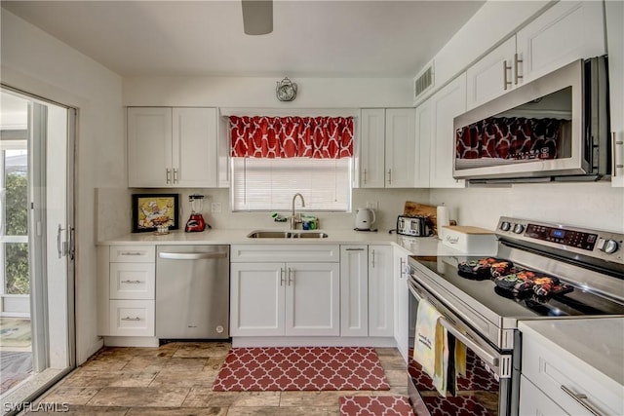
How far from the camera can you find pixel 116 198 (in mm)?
2730

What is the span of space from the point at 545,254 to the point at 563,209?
268 mm

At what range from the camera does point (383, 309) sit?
8.32 ft

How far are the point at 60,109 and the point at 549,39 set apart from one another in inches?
116

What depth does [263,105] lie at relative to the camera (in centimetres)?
287

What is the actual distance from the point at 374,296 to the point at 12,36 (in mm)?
2932

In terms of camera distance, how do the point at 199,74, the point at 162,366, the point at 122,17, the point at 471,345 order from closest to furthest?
the point at 471,345
the point at 122,17
the point at 162,366
the point at 199,74

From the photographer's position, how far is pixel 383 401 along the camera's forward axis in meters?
1.91

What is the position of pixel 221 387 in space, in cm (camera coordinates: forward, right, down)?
(205, -60, 119)

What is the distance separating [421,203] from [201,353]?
7.96 feet

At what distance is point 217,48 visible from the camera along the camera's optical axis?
7.47 ft

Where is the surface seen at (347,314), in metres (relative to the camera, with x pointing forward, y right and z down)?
(2.54, 0.29, 0.87)

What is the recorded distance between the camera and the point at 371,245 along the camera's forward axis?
2539 millimetres

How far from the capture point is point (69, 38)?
2.11m

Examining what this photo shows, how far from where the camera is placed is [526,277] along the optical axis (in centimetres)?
132

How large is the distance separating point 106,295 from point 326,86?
260 centimetres

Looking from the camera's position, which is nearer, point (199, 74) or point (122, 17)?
point (122, 17)

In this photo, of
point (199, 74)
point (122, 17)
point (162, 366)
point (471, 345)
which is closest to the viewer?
point (471, 345)

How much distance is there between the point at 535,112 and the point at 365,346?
6.83ft

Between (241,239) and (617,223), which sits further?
(241,239)

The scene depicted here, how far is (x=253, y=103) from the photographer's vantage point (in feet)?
9.39

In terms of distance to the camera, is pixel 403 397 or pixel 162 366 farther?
pixel 162 366

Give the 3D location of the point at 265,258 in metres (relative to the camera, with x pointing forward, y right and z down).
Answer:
(2.53, -0.38, 0.41)
